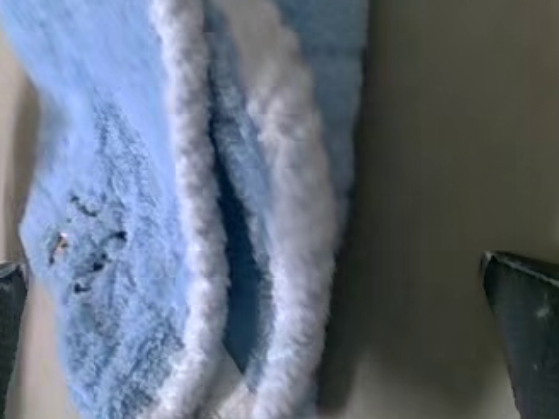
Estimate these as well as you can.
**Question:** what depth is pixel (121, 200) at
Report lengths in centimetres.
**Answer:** 15.3

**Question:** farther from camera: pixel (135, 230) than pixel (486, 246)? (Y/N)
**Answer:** Y

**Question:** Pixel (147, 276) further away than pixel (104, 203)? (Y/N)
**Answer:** N

